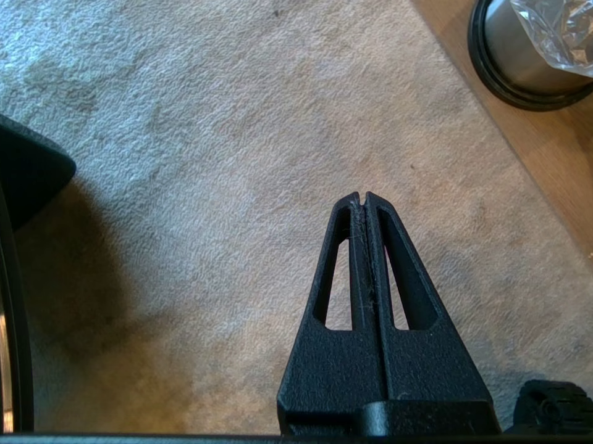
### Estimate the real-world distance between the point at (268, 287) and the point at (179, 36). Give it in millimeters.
418 millimeters

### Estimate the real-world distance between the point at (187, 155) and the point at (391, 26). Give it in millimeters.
380 millimeters

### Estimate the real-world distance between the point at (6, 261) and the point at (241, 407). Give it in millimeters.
507 millimeters

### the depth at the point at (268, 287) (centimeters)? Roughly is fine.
64 centimeters

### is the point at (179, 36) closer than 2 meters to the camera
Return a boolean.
True

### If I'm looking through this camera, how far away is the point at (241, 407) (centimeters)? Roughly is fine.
64 centimeters

